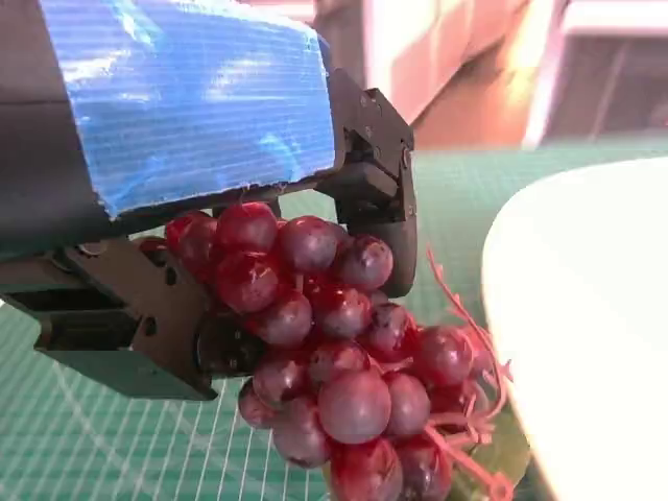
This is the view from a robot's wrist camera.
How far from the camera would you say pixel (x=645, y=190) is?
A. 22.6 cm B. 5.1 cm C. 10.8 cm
A. 22.6 cm
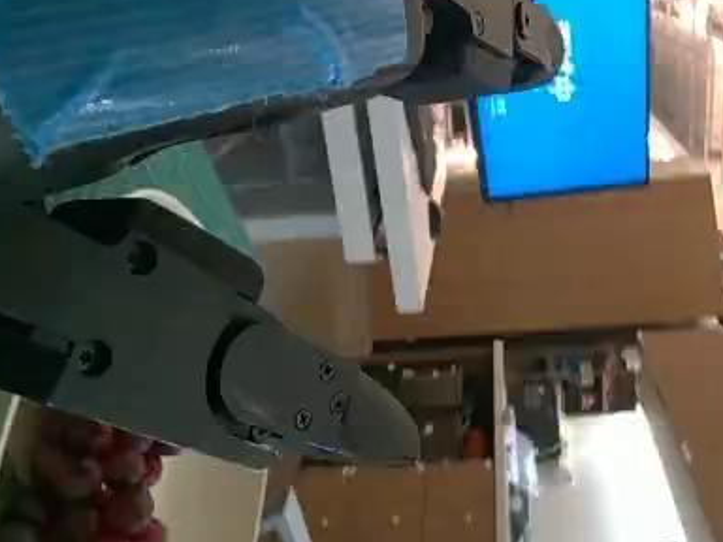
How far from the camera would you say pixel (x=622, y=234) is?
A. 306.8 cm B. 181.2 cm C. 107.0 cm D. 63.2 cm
A. 306.8 cm
